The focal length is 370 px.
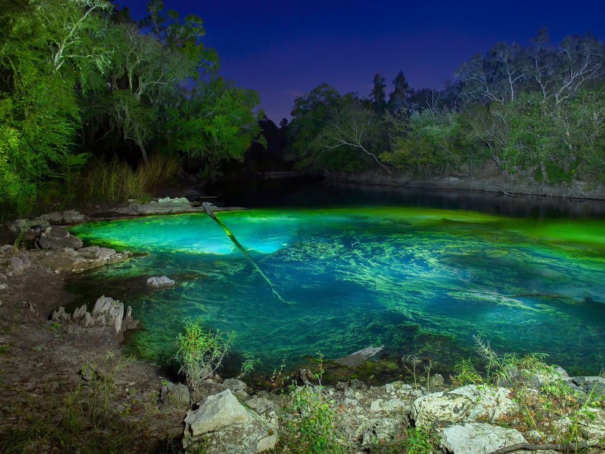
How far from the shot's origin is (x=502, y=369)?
3.97 metres

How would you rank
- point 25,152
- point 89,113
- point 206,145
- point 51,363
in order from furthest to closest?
point 206,145, point 89,113, point 25,152, point 51,363

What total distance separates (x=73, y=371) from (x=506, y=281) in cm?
810

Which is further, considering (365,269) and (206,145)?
(206,145)

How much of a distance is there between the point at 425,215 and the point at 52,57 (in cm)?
1645

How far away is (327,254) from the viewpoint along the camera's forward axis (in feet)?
34.7

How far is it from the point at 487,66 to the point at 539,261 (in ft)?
139

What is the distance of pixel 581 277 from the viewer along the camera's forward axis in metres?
8.45

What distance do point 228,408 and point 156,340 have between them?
8.98 feet

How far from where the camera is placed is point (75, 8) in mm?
12183

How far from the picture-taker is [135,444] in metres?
2.96

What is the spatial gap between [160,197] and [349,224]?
483 inches

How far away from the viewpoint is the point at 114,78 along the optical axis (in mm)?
21310

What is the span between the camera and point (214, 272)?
8794 millimetres

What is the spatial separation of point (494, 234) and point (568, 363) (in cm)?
905

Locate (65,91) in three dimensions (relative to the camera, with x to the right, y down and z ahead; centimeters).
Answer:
(-787, -448, 1234)

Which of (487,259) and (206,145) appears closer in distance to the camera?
(487,259)

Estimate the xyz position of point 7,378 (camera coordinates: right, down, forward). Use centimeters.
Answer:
(-291, 150, 366)

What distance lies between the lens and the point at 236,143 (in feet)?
90.8

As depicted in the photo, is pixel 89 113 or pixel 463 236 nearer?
pixel 463 236

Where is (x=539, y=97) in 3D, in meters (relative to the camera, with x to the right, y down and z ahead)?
(17.22, -9.44, 27.38)

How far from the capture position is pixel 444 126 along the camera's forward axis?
105 ft

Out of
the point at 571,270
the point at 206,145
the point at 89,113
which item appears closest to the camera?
the point at 571,270
